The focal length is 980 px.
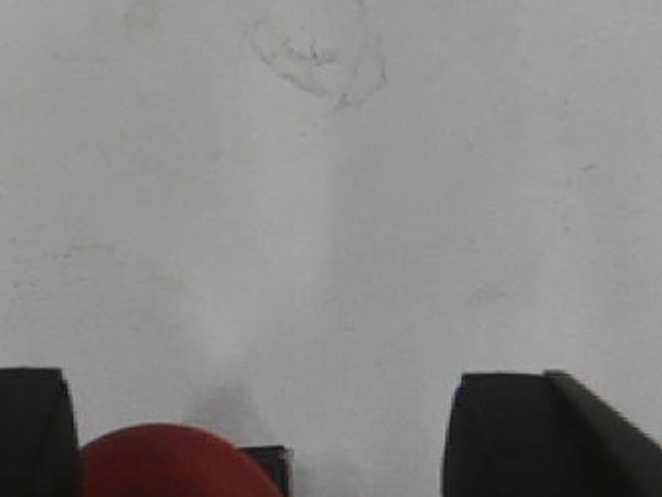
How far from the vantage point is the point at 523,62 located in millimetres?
206

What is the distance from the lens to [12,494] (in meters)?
0.091

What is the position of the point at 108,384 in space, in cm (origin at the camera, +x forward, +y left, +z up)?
(19.3, 4.4, -2.7)

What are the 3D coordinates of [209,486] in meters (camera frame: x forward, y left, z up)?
(0.135, 0.017, -0.032)

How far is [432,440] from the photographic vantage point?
19.8 cm

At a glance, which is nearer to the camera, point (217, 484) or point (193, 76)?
point (217, 484)

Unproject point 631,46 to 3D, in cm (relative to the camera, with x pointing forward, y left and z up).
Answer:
(20.8, -6.2, 4.2)

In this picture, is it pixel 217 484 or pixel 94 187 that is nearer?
pixel 217 484

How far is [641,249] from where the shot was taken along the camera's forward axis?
0.674 feet

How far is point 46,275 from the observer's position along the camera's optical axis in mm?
193

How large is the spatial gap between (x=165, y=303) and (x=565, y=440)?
0.352 feet

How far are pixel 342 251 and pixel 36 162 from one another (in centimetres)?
6.5

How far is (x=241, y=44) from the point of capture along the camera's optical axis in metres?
0.200

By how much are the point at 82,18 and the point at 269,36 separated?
3.9 centimetres

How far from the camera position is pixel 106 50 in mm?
198

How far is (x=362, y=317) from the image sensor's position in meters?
0.199

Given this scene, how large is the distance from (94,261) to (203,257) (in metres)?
0.022

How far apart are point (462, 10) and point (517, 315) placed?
0.064 metres

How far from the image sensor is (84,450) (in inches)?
5.45

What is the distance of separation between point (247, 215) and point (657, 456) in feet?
0.373

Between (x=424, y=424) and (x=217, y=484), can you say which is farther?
(x=424, y=424)
